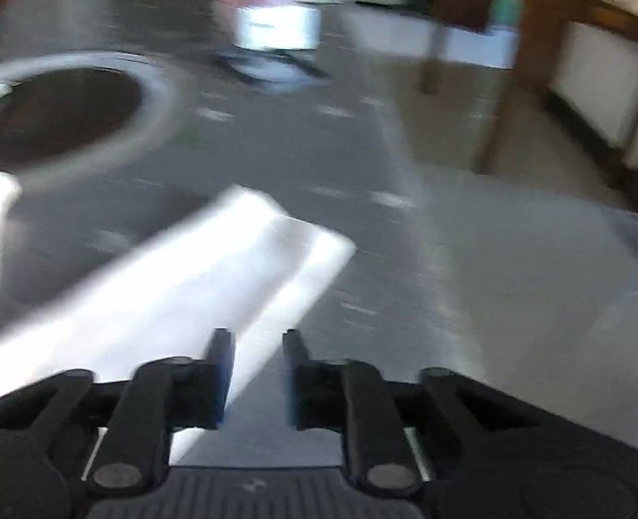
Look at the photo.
Prompt: which one is more distant the surface at [426, 364] or the surface at [429, 35]
Response: The surface at [429, 35]

Prompt: For the surface at [411, 65] and the surface at [35, 229], which is farther from the camera?
Response: The surface at [411, 65]

Prompt: I'm trying to figure out if the surface at [7, 489] or the surface at [226, 274] is closer to the camera. Which?
Response: The surface at [7, 489]

Prompt: I'd like the distance from the camera to the surface at [592, 168].
Response: 76.3 inches

Prompt: Could you tell me how far apart the surface at [429, 35] and the surface at [35, 229] really are?
Response: 137.1 inches

